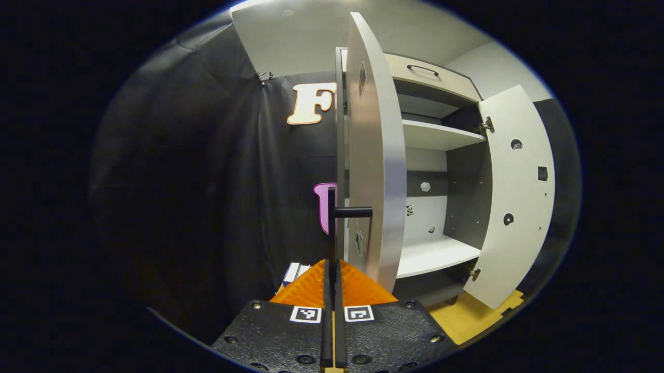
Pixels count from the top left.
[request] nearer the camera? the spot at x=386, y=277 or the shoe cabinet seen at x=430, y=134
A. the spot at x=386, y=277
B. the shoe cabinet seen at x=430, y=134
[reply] A. the spot at x=386, y=277
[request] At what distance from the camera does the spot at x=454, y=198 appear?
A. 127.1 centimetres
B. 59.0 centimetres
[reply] B. 59.0 centimetres
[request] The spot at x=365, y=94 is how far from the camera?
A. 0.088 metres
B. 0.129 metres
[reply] B. 0.129 metres
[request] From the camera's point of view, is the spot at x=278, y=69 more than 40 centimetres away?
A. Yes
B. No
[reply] A. Yes
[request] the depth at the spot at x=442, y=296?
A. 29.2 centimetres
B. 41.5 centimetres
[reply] B. 41.5 centimetres
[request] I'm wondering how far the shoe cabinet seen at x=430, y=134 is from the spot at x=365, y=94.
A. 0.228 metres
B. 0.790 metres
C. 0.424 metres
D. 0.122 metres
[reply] C. 0.424 metres
